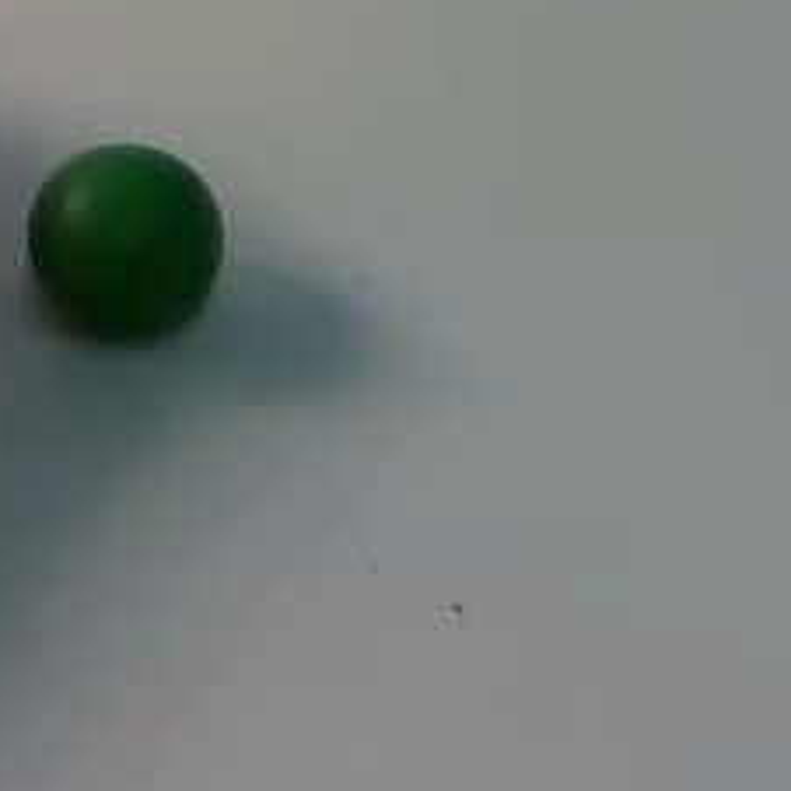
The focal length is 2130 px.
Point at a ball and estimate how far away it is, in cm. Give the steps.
Position in the image: (127, 236)
Opposite edges: (26, 245), (225, 245)
Apparent size = 225 - 26 = 199 px
True size ≈ 4.5 cm
Distance = focal length * true size / apparent size = 2130 * 4.5 / 199 = 48.2 cm
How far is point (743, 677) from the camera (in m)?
0.453
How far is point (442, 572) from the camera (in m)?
0.466
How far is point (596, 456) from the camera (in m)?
0.490
